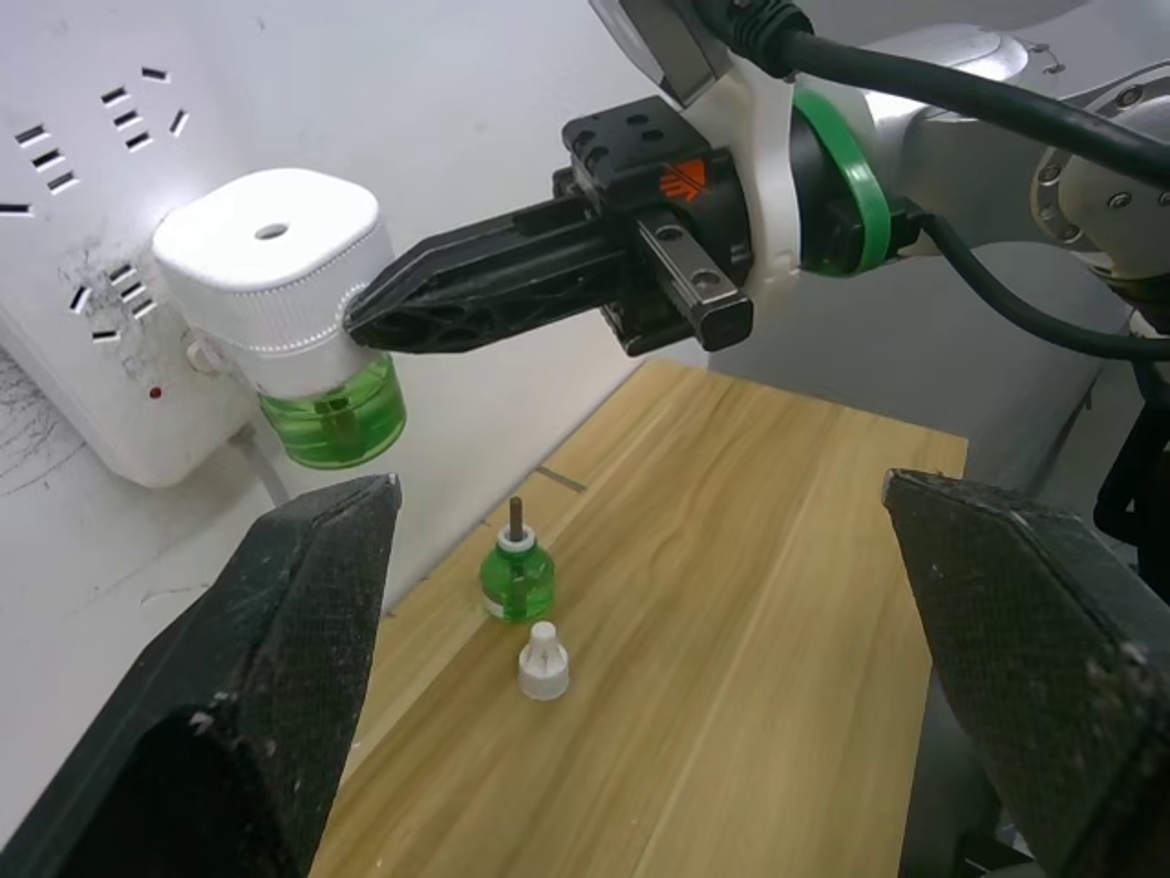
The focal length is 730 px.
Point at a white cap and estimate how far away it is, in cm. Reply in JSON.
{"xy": [543, 663], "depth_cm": 37.4}
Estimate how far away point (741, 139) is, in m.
0.177
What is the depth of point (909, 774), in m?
0.360
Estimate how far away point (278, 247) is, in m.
0.181
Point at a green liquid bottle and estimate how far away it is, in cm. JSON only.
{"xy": [333, 406], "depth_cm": 20.4}
